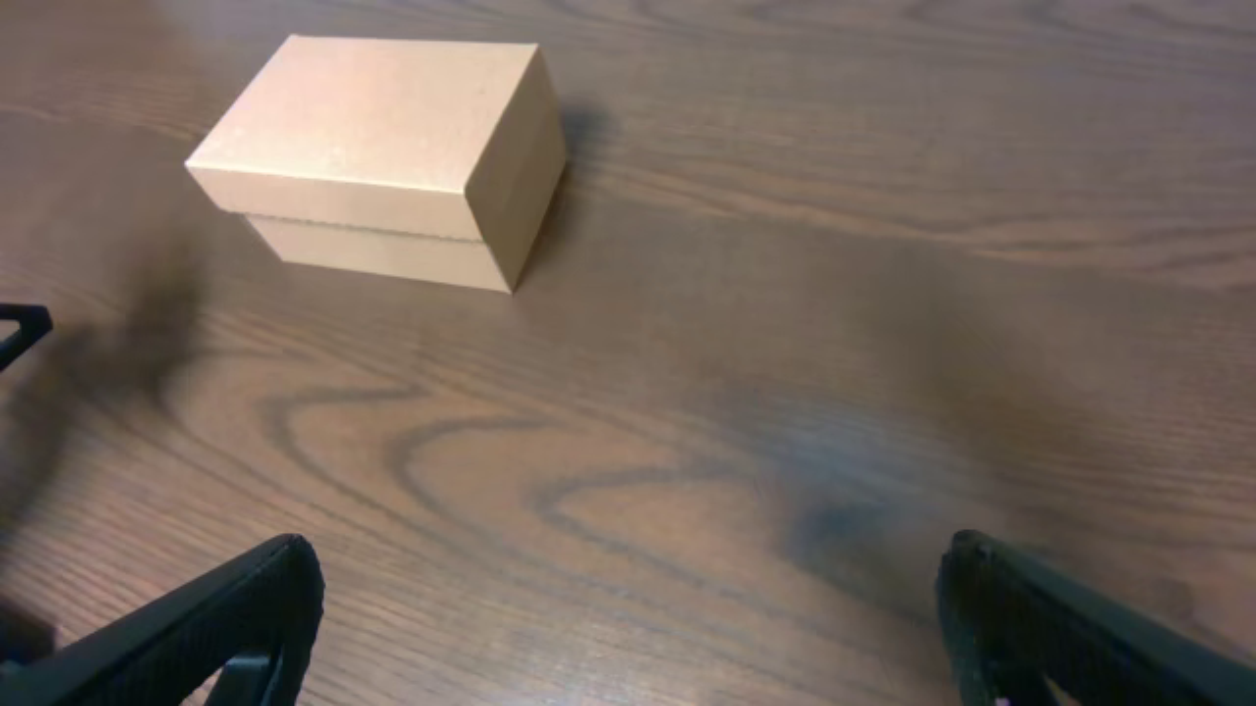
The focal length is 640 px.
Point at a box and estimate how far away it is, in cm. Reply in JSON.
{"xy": [381, 153], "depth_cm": 37.0}
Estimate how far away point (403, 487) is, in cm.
37.3
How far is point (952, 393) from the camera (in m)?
0.358
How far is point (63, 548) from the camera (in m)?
0.382
